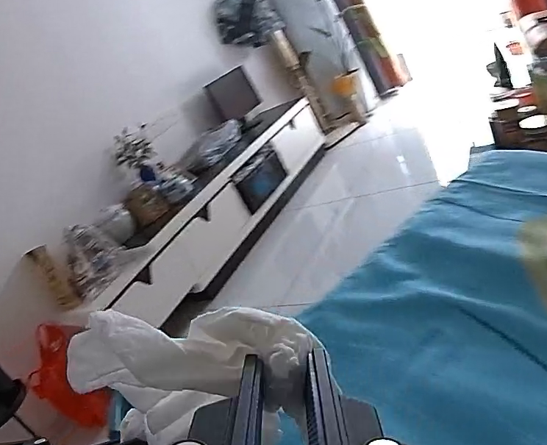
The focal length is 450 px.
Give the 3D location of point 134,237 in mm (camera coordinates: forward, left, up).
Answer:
(1935, 615, -63)

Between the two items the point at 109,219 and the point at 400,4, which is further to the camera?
the point at 400,4

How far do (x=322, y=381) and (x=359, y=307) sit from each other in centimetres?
21.0

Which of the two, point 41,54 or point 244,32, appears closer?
point 41,54

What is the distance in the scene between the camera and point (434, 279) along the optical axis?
0.295 metres

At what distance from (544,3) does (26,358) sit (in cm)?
386.6

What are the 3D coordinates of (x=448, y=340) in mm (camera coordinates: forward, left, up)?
(244, -102, -68)

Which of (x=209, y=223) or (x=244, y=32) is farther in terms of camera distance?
(x=244, y=32)

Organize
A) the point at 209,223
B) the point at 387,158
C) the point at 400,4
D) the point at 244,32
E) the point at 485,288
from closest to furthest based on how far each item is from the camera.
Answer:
1. the point at 485,288
2. the point at 209,223
3. the point at 387,158
4. the point at 244,32
5. the point at 400,4

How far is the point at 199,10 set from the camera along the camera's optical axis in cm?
281.5

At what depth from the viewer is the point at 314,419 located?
9.0 centimetres

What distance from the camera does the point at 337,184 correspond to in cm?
252.9

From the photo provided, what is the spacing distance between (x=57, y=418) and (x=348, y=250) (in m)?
1.419

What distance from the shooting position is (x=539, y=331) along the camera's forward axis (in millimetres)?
213

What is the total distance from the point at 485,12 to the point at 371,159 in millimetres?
1877

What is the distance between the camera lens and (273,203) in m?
2.455

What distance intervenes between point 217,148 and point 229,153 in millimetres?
71

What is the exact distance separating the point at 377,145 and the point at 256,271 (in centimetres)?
123.2

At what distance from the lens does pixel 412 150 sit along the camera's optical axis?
96.71 inches

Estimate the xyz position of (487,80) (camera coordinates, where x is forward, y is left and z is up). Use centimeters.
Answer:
(291.4, -154.2, 105.6)

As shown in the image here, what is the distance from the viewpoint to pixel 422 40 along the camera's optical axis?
3509 millimetres

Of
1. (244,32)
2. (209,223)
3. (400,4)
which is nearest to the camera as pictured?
(209,223)

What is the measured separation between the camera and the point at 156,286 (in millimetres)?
1785
